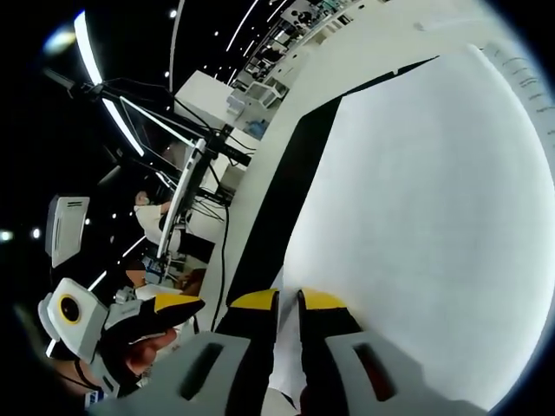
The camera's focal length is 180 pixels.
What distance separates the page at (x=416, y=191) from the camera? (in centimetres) 8.0
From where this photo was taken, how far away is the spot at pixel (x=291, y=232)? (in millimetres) 168
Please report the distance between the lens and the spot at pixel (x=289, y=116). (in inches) 13.7
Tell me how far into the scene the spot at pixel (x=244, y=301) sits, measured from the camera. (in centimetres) 9.0
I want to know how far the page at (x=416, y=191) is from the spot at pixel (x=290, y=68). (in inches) 105.4
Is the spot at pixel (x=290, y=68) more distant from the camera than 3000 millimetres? No
